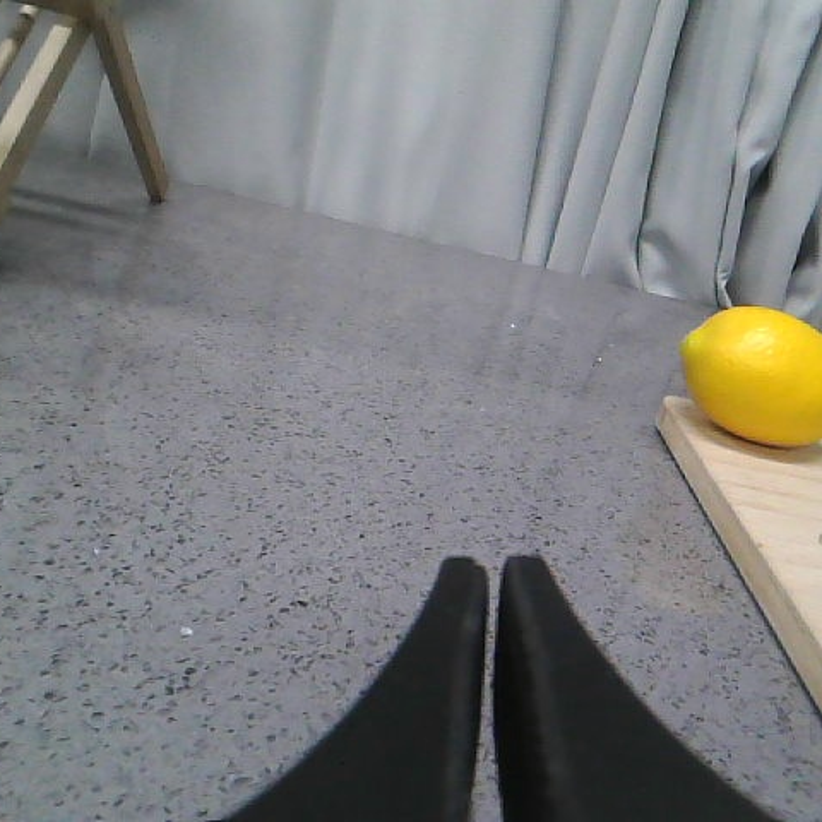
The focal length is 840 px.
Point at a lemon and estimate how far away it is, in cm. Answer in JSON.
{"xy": [766, 375], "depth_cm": 38.9}
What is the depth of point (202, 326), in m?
0.444
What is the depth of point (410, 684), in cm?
7.8
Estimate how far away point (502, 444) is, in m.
0.398
